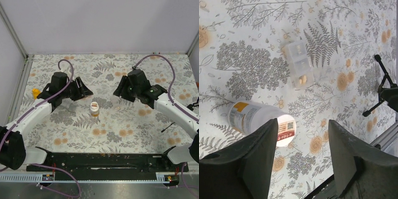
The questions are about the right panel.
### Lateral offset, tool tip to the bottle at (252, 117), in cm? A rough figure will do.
left by 6 centimeters

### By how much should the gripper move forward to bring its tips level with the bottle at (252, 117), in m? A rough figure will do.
0.04 meters

